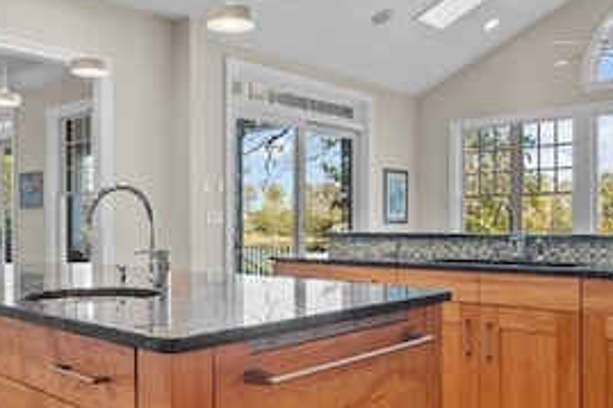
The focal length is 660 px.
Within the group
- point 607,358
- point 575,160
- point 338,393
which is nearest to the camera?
point 338,393

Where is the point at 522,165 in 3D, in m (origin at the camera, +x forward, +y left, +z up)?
(8.47, -2.63, 0.46)

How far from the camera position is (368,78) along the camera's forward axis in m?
7.89

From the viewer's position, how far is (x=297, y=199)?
23.0 feet

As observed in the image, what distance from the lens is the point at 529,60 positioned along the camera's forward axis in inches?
331

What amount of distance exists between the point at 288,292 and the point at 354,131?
6273 mm

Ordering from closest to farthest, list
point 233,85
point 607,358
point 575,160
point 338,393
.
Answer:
point 338,393 → point 607,358 → point 233,85 → point 575,160

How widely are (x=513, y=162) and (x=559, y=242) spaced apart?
527cm

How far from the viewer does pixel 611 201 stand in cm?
790

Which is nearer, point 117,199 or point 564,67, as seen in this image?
point 117,199

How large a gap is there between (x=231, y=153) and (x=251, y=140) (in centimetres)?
64

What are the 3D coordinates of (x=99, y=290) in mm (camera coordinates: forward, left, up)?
(1971, 646, -270)

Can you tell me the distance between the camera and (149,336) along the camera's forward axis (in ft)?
3.63

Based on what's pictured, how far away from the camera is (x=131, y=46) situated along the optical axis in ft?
17.3

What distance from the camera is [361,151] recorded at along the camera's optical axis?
7.98 m

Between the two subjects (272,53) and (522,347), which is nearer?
(522,347)

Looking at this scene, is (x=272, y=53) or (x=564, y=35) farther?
(x=564, y=35)

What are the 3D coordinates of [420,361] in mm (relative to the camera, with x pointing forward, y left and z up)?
(1746, -293, -416)

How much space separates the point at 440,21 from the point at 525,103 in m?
1.79

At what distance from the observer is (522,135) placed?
8483 millimetres

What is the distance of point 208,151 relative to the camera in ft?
18.4

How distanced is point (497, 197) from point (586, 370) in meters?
6.06

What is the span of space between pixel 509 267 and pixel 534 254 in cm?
59
